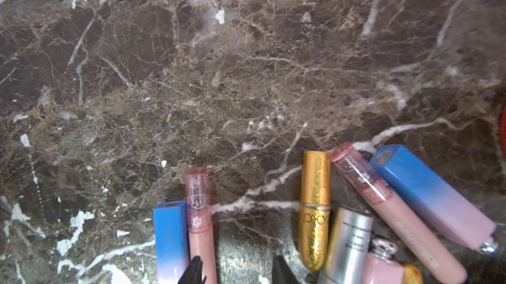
<question>What's the fingertip-to-target distance if the target is the gold lipstick @ [313, 223], in cm?</question>
<answer>5.8 cm.</answer>
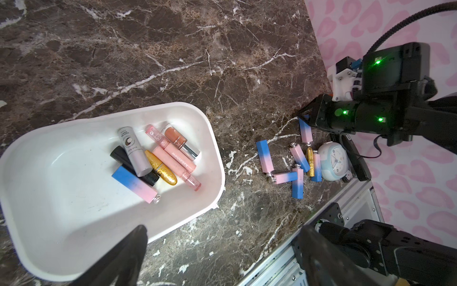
<question>What's the fingertip-to-target distance if the target is the gold lipstick @ [161, 169], in cm?</question>
<answer>20.4 cm.</answer>
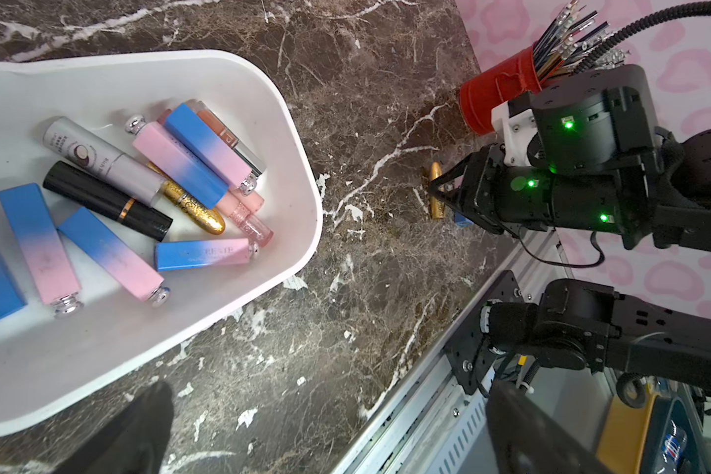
<question>What's the fingertip-to-target distance if the target is the gold lipstick @ [208, 218], in cm?</question>
<answer>20.0 cm.</answer>
